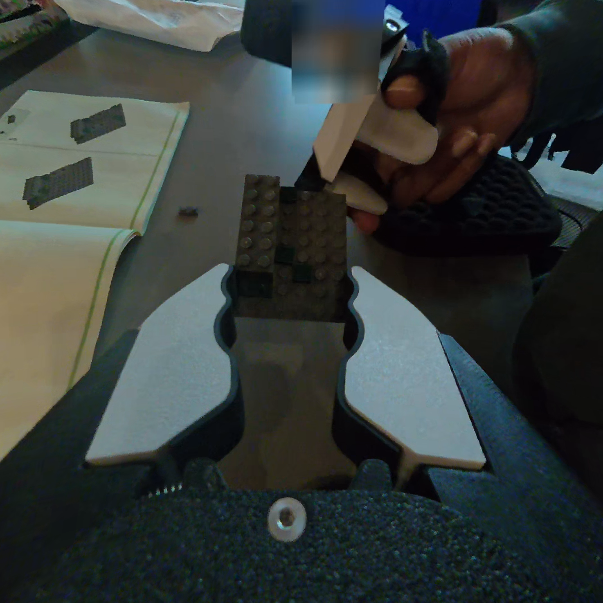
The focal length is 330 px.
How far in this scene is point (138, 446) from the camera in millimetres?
63

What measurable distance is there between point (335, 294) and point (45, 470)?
108mm

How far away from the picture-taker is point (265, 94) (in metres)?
0.396

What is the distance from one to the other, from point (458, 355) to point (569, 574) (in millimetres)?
45

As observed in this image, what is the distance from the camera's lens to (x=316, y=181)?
17.5 cm

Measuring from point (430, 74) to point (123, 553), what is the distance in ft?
0.670

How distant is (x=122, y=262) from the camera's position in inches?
9.76

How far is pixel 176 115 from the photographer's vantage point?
0.350 meters

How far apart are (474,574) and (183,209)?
0.940ft

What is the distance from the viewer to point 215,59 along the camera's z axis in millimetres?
430

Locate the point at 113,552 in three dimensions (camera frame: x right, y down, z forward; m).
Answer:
(-0.026, 0.034, 0.046)

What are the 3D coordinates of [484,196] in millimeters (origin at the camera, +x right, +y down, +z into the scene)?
(167, -97, 304)

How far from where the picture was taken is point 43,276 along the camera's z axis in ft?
0.695

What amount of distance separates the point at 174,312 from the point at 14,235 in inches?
8.40

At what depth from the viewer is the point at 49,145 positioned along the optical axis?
0.992 feet

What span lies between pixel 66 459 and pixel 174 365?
0.088ft

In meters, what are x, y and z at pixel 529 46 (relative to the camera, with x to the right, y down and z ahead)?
(0.150, -0.169, 0.217)

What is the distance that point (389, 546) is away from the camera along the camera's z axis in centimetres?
4.8
